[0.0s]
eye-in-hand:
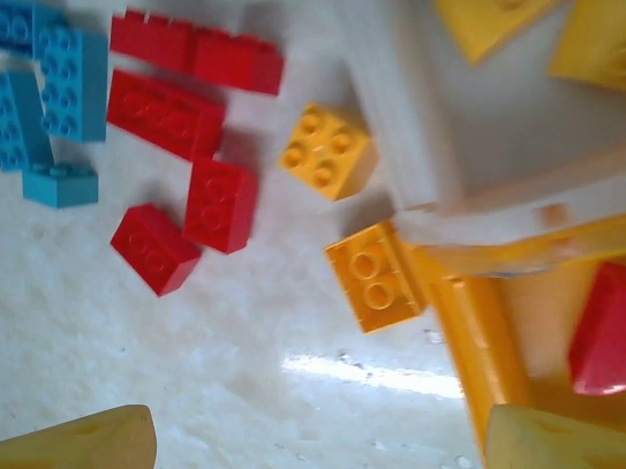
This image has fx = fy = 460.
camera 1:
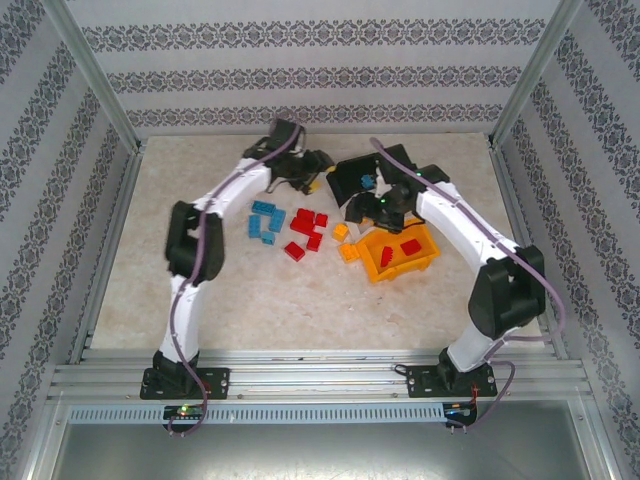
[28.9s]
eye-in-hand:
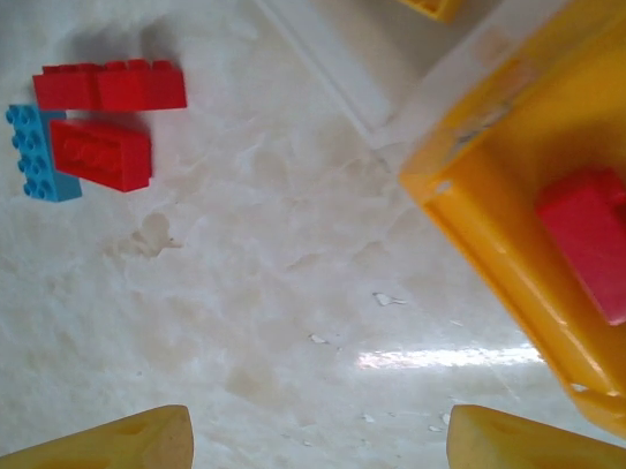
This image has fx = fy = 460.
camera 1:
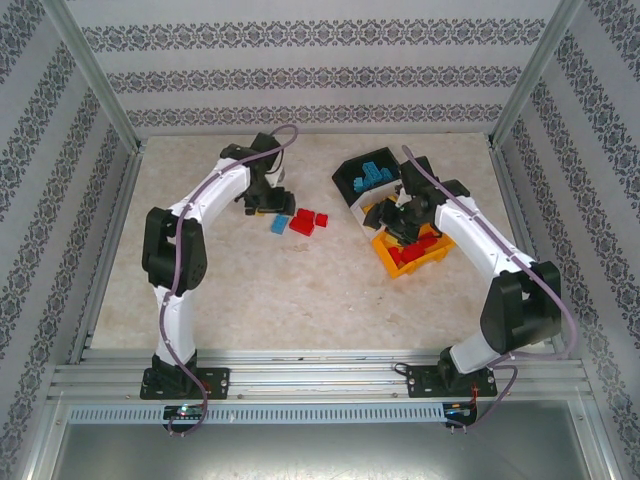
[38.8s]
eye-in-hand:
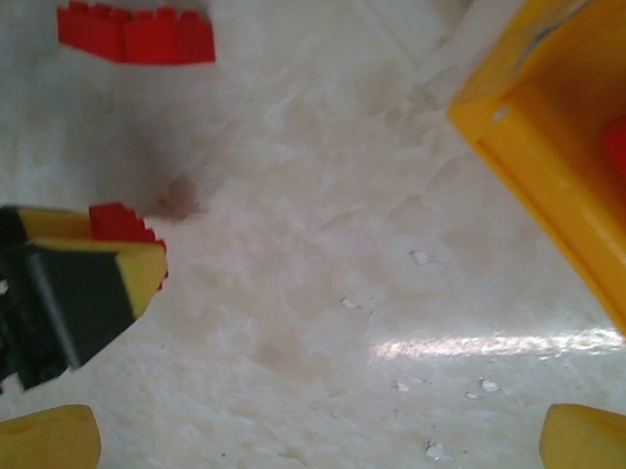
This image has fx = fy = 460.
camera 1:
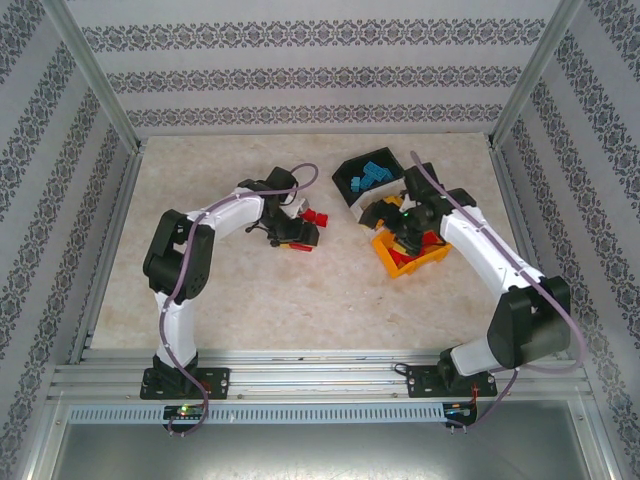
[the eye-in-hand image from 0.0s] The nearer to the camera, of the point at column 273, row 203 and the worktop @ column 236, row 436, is the point at column 273, row 203.
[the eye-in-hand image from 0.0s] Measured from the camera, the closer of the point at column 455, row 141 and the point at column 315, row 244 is the point at column 455, row 141.
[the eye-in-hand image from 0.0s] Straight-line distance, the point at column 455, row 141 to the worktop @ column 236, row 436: 235 mm.
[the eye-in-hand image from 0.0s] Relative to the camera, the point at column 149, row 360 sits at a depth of 323 mm.
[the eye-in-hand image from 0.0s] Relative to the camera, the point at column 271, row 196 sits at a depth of 255 mm.
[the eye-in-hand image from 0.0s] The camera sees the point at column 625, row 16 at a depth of 157 mm.
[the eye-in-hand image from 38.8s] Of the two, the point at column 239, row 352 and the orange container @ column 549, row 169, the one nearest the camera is the orange container @ column 549, row 169.
